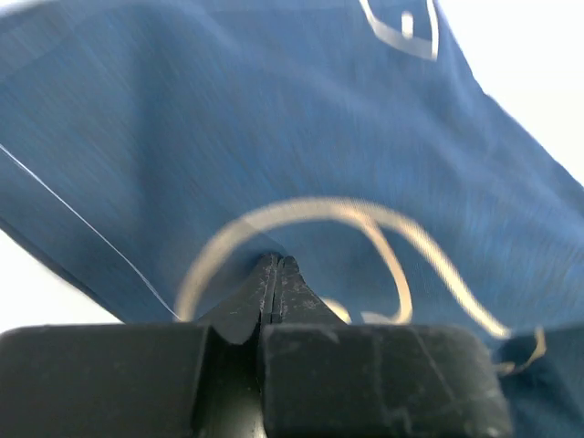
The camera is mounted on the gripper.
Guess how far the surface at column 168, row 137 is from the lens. around 143 mm
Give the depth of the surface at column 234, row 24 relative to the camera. around 153 mm
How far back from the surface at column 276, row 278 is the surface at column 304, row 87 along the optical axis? around 45 mm
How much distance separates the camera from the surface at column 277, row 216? around 159 mm
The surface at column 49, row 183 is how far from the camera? around 132 mm
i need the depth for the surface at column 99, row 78 around 135 mm
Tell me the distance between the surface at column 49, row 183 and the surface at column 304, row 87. around 110 mm
